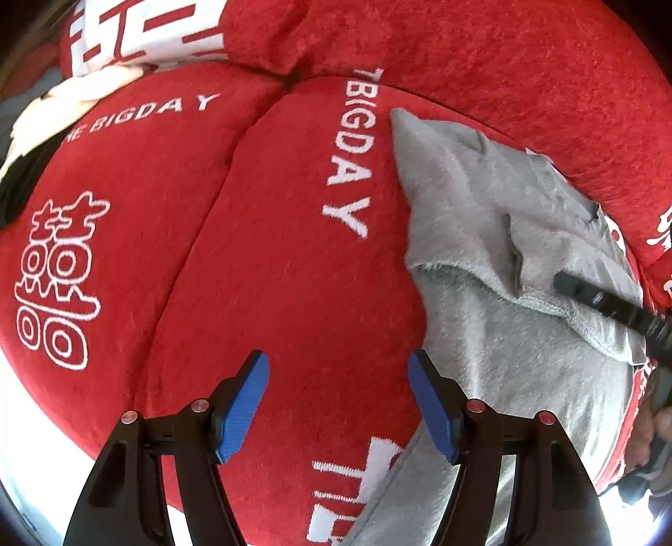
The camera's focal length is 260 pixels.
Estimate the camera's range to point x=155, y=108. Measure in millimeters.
about 202 millimeters
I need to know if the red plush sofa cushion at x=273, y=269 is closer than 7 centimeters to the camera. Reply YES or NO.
NO
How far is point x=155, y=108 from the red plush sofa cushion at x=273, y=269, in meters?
about 0.281 meters
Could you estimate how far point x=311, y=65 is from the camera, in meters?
about 0.215 meters
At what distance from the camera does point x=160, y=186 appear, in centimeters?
about 18.3 centimeters
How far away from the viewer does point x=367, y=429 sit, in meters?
about 0.130 meters
